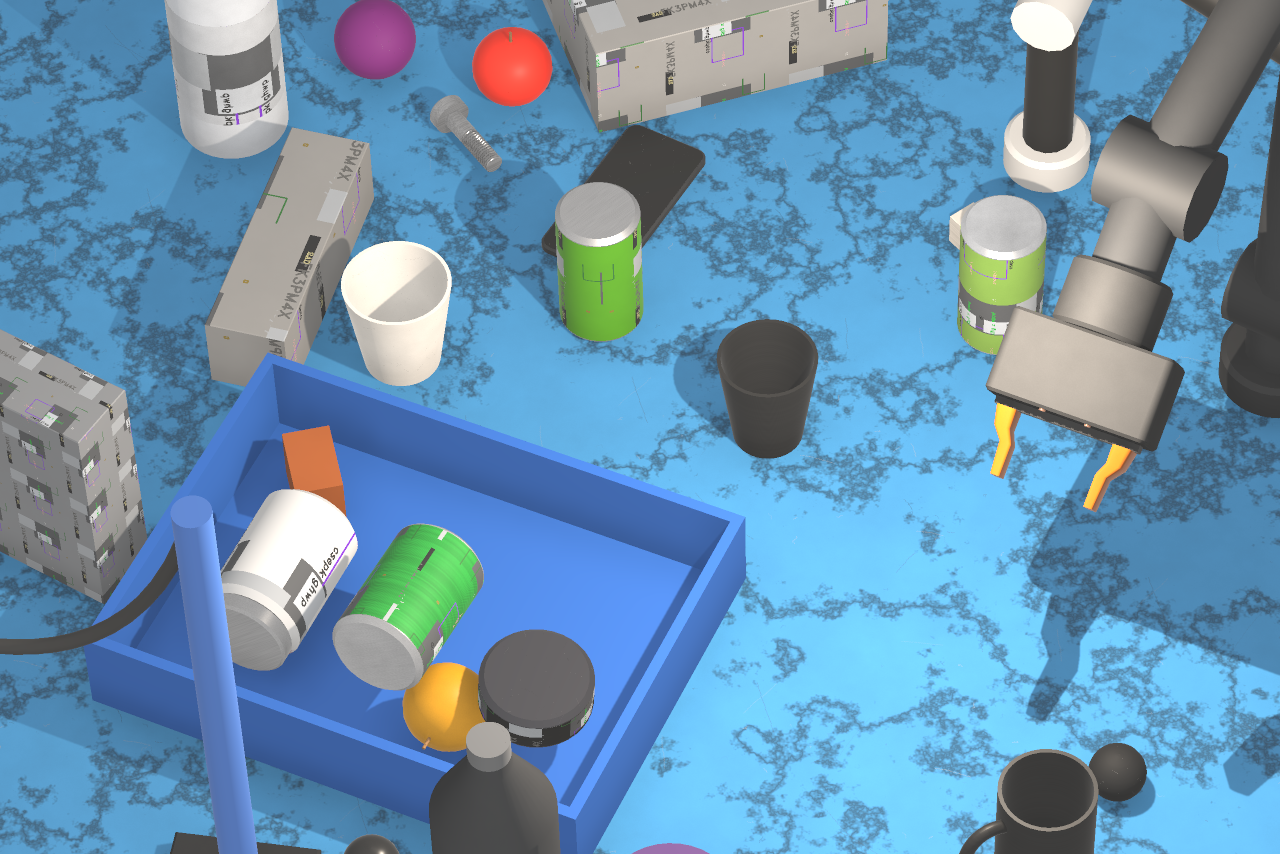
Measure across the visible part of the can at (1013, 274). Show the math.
Real size ~ 6.4 cm
Edge pixels: (959, 273), (1043, 276)
Size in pixels = sqrt((1043 - 959)**2 + (276 - 273)**2) = 84 px
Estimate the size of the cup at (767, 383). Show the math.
Real size ~ 10.8 cm
Edge pixels: (767, 319), (767, 458)
Size in pixels = 458 - 319 = 139 px
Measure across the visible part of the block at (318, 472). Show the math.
Real size ~ 3.9 cm
Edge pixels: (288, 479), (339, 469)
Size in pixels = sqrt((339 - 288)**2 + (479 - 469)**2) = 52 px
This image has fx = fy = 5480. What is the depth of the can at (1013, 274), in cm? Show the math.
Distance = focal length * real size / size in pixels = 5480 * 6.4 / 84 = 417.5 cm
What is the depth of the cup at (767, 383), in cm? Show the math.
Distance = focal length * real size / size in pixels = 5480 * 10.8 / 139 = 425.8 cm
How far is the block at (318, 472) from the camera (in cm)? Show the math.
Distance = focal length * real size / size in pixels = 5480 * 3.9 / 52 = 411.0 cm
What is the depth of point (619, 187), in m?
4.231
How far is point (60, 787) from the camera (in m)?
4.034
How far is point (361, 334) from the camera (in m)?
4.225
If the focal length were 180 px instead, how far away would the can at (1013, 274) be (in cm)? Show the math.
Distance = focal length * real size / size in pixels = 180 * 6.4 / 84 = 13.7 cm
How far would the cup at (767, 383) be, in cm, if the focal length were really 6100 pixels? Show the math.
Distance = focal length * real size / size in pixels = 6100 * 10.8 / 139 = 474.0 cm
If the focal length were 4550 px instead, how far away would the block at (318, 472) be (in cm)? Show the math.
Distance = focal length * real size / size in pixels = 4550 * 3.9 / 52 = 341.2 cm
